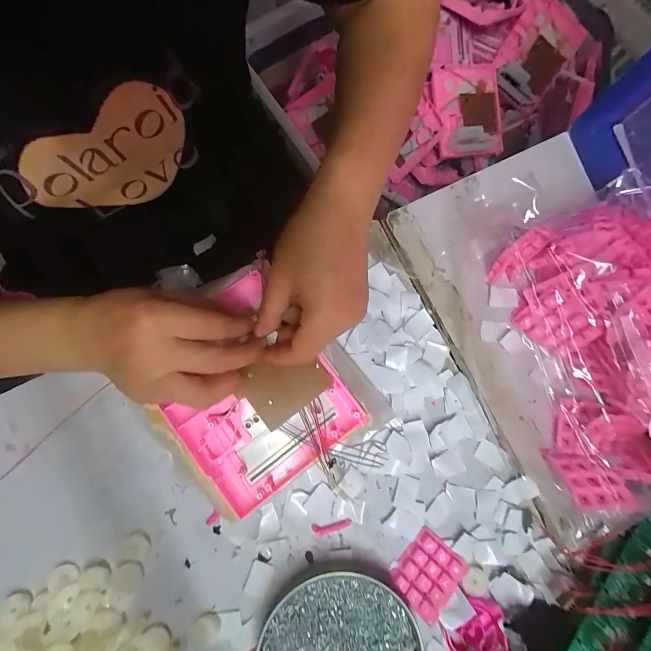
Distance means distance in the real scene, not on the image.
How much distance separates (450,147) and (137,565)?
2.515 ft

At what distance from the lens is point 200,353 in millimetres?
231

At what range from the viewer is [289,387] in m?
0.292

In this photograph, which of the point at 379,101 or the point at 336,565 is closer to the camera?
the point at 379,101

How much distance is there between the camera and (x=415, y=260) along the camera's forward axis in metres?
0.342

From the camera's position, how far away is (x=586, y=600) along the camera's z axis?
28.2cm

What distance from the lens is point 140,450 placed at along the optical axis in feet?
1.030

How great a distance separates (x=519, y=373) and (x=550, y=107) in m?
0.697

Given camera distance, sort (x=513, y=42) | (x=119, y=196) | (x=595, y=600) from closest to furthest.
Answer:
(x=119, y=196), (x=595, y=600), (x=513, y=42)

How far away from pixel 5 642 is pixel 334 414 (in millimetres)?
329

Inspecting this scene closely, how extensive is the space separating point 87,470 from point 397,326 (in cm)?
31.9

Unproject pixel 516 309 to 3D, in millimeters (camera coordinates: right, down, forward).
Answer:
(191, -16, 341)

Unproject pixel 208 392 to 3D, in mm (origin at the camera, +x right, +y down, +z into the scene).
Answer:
(-78, 45, 229)

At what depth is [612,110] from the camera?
0.352 m

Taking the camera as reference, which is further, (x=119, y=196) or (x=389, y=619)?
(x=389, y=619)

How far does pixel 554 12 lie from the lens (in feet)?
2.152

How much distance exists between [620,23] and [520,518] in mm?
1126

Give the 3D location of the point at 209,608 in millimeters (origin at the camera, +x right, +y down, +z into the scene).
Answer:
(-102, 249, 299)

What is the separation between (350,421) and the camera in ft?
0.978

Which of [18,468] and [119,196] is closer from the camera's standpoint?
[119,196]

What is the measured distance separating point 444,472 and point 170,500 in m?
0.256

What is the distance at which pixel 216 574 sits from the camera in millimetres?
305

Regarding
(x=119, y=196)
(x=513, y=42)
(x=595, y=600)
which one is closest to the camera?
(x=119, y=196)
